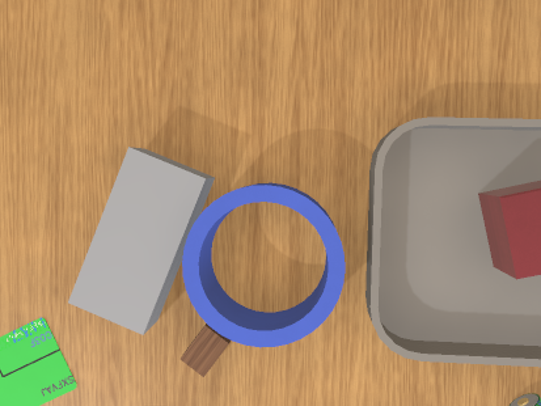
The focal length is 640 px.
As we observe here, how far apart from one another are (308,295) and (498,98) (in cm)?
17.5

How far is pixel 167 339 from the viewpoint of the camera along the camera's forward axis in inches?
16.85

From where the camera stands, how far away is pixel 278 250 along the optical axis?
420 mm

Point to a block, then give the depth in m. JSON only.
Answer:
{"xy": [140, 240], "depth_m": 0.386}

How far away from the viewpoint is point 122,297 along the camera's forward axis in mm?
389

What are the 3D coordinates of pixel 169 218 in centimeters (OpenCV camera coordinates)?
(-6.1, 0.9, 38.4)

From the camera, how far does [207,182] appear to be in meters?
0.396

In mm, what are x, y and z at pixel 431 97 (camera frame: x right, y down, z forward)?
(103, -68, 408)

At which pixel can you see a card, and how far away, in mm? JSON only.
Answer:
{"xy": [7, 376], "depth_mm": 436}

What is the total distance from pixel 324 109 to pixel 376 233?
0.090 meters

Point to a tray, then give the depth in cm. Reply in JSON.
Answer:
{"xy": [537, 314], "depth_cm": 40.9}

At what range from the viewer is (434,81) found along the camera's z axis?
40.8cm

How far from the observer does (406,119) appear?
41.0 cm

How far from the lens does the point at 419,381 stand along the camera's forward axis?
0.419 m

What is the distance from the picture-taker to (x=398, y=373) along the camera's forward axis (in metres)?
0.420
